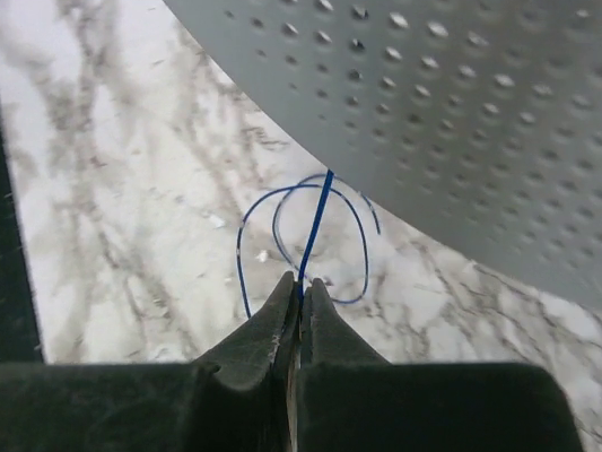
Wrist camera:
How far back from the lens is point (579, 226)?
64 millimetres or so.
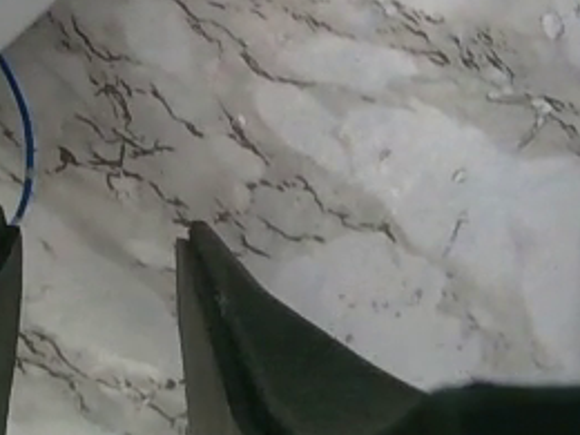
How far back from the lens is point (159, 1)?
190 millimetres or so.
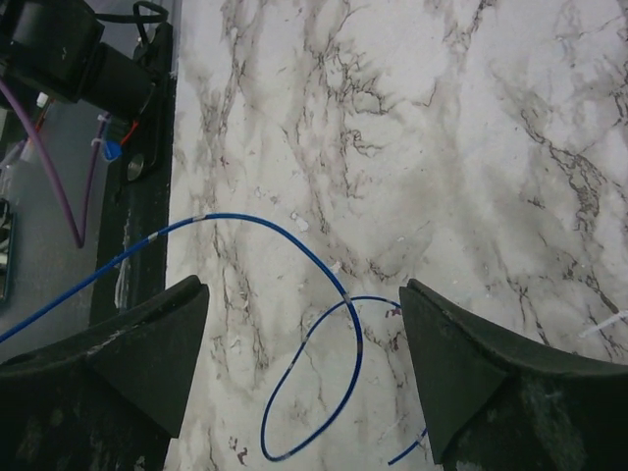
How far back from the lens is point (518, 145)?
185 millimetres or so.
